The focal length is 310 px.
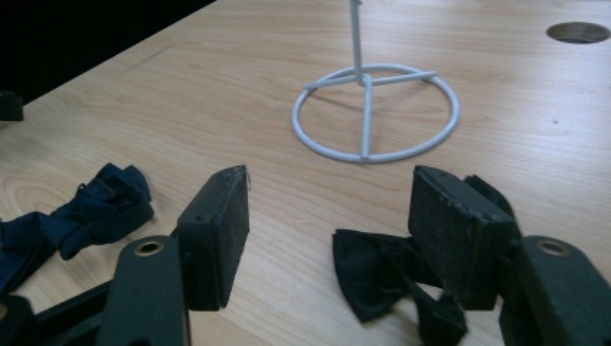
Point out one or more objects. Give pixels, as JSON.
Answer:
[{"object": "black bow tie", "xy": [375, 277]}]

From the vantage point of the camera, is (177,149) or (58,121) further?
(58,121)

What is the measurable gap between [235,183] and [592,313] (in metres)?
0.08

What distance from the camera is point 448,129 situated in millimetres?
228

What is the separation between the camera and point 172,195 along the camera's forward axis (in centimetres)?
23.5

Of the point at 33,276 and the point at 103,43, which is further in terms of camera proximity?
the point at 103,43

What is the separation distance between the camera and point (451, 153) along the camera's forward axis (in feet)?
0.71

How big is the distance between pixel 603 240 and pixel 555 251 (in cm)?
14.0

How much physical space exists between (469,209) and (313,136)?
0.19 meters

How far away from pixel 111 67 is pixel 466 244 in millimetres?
511

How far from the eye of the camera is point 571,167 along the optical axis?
19.2cm

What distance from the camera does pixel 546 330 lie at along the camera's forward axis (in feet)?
0.17

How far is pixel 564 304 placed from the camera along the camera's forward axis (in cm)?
5.1

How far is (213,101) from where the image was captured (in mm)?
321

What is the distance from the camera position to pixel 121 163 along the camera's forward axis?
0.27 meters

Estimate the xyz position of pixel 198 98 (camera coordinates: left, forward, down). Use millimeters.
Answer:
(113, 332, -78)

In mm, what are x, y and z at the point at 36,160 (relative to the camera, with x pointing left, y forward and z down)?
(258, 299, -11)

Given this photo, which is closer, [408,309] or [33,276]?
[408,309]
